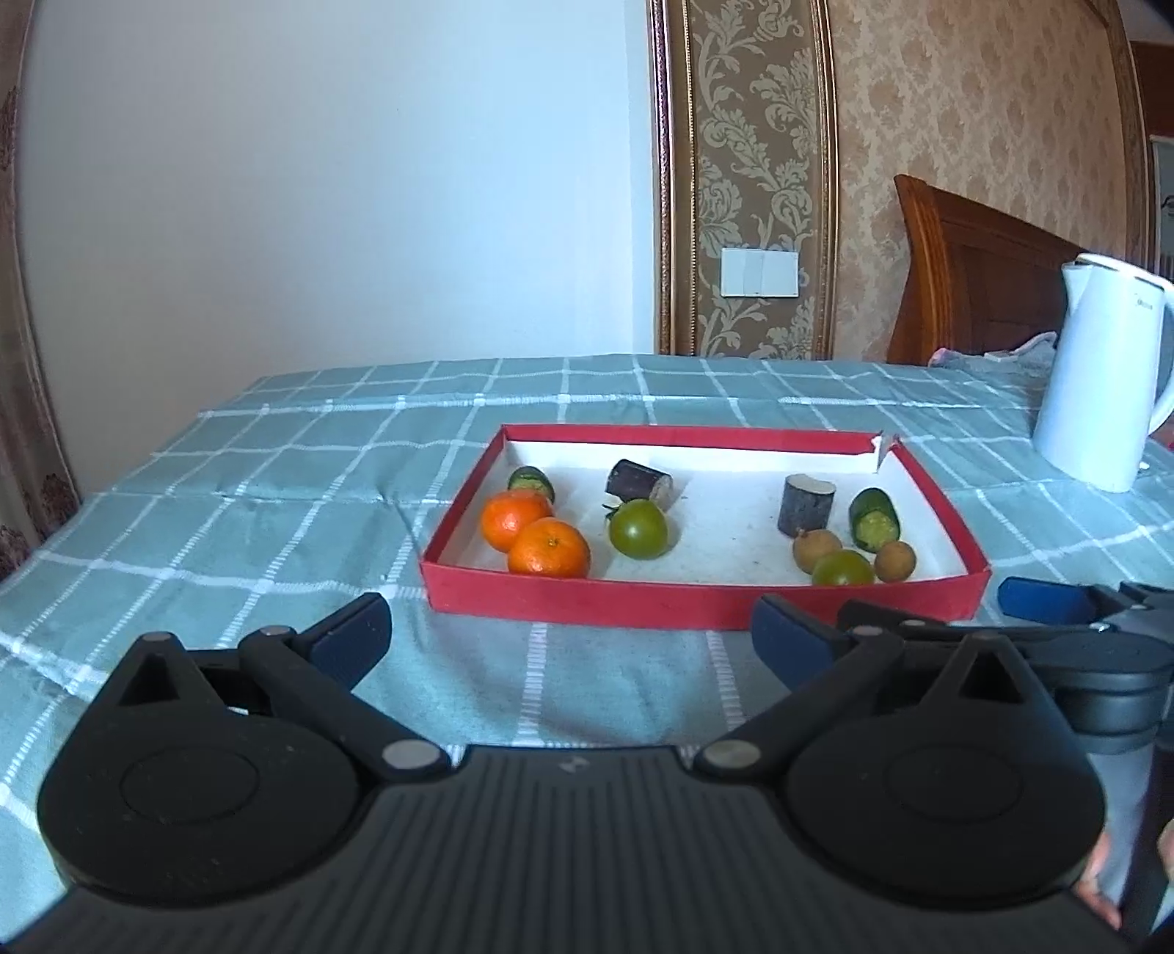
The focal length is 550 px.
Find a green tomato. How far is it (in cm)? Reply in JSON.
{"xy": [637, 528], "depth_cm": 30.3}
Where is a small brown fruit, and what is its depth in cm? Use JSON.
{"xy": [813, 544], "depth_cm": 28.6}
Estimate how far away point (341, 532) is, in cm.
34.9
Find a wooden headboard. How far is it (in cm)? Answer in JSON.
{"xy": [984, 286], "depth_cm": 101.2}
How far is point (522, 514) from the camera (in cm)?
30.9
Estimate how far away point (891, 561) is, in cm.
27.1
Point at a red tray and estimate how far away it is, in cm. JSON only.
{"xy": [727, 558], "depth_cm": 31.4}
